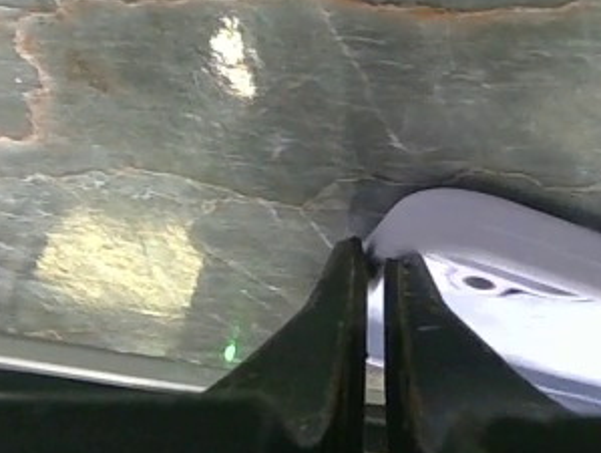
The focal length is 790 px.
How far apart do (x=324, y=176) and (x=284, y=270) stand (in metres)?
0.048

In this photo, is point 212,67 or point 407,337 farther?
point 212,67

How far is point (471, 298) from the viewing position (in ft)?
0.529

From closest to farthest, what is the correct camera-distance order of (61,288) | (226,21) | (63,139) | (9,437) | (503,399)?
1. (9,437)
2. (503,399)
3. (226,21)
4. (63,139)
5. (61,288)

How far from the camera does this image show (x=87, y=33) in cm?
11.6

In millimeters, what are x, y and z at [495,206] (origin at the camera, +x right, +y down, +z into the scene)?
(33, -3, 130)

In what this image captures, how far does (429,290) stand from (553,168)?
0.093 feet

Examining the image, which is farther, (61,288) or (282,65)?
(61,288)

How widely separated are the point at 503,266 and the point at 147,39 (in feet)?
0.220

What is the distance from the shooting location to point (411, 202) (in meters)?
0.134

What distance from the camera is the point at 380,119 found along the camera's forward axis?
0.120m

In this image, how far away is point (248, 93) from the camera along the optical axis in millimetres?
121

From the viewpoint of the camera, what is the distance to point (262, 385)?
0.084 meters

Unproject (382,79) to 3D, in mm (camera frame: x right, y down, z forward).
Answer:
(12, -21, 110)

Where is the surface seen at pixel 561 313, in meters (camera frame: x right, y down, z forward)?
(0.054, 0.018, 0.161)

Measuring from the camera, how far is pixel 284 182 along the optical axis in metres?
0.144

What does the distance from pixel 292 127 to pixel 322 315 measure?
35mm

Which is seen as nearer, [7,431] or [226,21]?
[7,431]

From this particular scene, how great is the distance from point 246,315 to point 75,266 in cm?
4.5

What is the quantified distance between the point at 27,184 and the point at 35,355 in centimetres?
15.2

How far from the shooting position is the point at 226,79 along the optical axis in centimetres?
11.9

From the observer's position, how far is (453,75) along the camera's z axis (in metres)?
0.106

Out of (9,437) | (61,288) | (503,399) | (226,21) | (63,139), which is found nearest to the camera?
(9,437)
